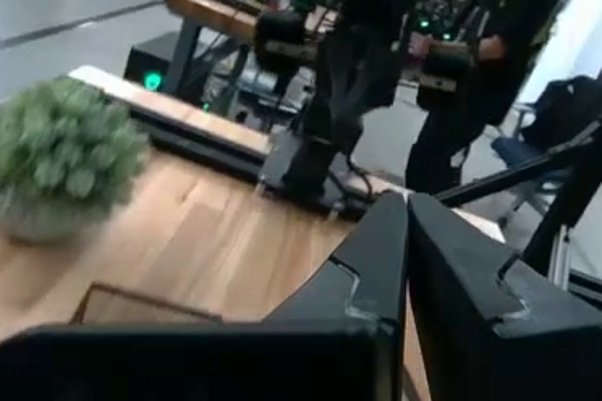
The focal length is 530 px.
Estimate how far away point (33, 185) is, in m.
0.420
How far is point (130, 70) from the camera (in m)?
2.168
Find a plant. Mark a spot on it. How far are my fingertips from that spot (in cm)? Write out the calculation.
Where the fingertips would meet: at (416, 220), depth: about 11.0 cm
Plant: at (57, 147), depth: about 43.0 cm
Forward = object depth - fingertip depth = 43.0 - 11.0 = 32.0 cm
Right of the fingertips: about -26.6 cm
Down from the fingertips: about -0.3 cm
Straight-line distance = sqrt(forward^2 + right^2 + down^2) = sqrt(32.0^2 + (-26.6)^2 + (-0.3)^2) = 41.6 cm
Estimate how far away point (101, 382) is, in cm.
3.5
